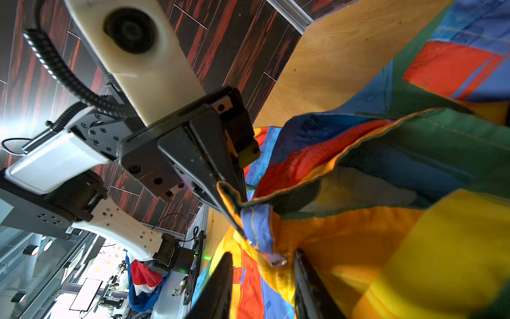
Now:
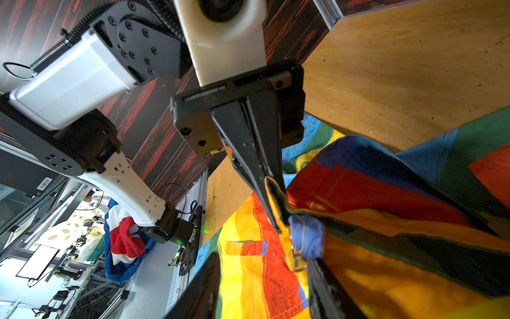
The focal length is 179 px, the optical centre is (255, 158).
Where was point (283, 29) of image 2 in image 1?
[256, 47]
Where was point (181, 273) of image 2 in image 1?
[184, 303]
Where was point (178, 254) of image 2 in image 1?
[182, 282]
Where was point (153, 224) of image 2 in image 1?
[151, 258]
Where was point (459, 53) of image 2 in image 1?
[397, 49]
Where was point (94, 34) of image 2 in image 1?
moved
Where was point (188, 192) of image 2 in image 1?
[196, 216]
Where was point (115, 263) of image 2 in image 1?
[137, 294]
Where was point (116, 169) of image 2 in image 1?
[104, 214]
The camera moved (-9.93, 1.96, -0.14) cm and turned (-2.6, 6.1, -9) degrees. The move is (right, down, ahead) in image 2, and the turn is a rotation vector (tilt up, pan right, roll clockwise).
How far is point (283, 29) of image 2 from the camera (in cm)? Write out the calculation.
In image 1: (256, 47)
Lens distortion: small, but non-square pixels can throw off triangulation
Estimated depth: about 62.1 cm
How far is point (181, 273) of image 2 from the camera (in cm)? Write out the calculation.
In image 1: (184, 303)
Lens distortion: small, but non-square pixels can throw off triangulation
Estimated depth: about 47.8 cm
